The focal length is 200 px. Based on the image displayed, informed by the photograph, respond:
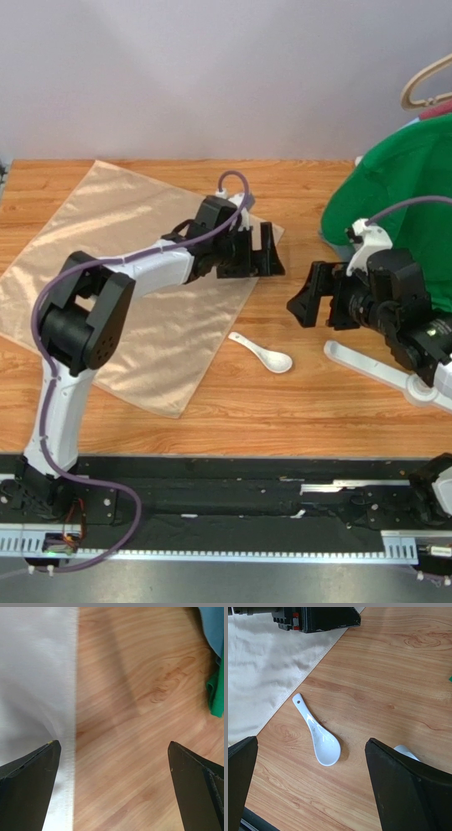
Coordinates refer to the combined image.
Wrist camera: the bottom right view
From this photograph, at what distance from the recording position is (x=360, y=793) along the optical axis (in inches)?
12.11

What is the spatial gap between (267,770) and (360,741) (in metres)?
0.181

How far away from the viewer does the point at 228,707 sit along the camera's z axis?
39.3 cm

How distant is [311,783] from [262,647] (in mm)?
276

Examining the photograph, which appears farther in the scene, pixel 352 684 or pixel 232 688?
pixel 232 688

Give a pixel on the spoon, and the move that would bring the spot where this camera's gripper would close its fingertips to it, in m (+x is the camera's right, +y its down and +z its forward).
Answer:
(319,734), offset (-0.012, 0.008, 0.177)

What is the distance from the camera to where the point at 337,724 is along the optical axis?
0.325 m

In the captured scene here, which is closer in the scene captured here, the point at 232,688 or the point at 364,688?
the point at 364,688

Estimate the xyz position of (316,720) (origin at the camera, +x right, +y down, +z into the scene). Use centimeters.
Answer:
(-4.1, 0.2, 33.6)

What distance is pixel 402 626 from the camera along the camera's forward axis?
1.013 ft

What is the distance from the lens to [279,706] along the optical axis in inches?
14.10

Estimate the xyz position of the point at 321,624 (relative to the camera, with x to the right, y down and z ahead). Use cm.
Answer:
(-2.3, -11.4, 23.9)

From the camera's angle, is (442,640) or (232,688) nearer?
(442,640)

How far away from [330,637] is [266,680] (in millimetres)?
143

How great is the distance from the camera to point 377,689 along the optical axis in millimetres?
312

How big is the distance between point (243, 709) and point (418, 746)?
0.320 meters

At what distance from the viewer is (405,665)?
0.304 meters

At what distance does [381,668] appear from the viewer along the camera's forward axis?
31.2cm
